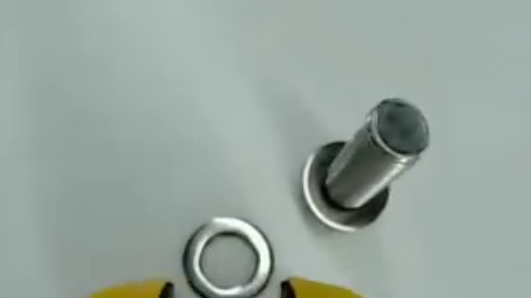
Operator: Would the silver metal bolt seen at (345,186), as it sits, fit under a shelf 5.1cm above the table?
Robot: no
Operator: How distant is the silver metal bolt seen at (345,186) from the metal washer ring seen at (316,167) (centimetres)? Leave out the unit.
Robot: 2.4
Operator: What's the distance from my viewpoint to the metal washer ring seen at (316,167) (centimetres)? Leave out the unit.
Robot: 14.0
